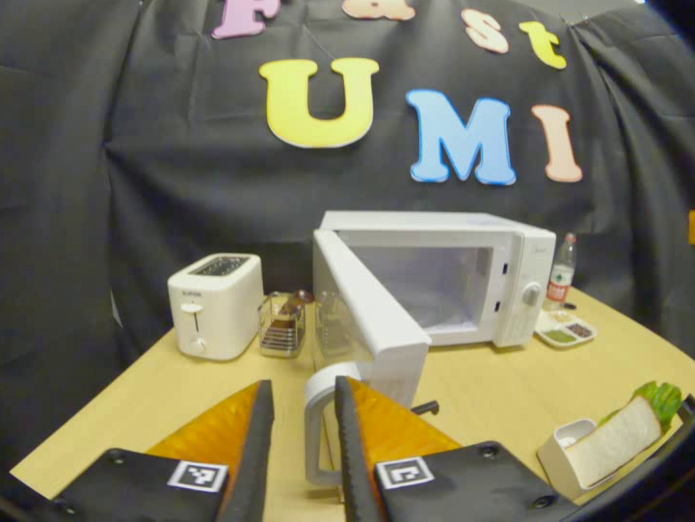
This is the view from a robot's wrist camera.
(1) Which of these two is further from the camera: the spot at (240,60), the spot at (180,332)? Use a full sentence.
Solution: As for the spot at (240,60) and the spot at (180,332), the farther away is the spot at (240,60).
(2) How far into the scene is the spot at (211,215), counting from the camera (mm)? A rough figure will do. Use a full sentence.
Solution: The distance between the lens and the spot at (211,215) is 766 mm.
(3) Find the difference in distance from the camera, the spot at (352,76) versus the spot at (228,287). (Unit: mm) A rough figure will do. Use a full sentence.
Solution: In this image, the spot at (352,76) is behind the spot at (228,287) by roughly 265 mm.
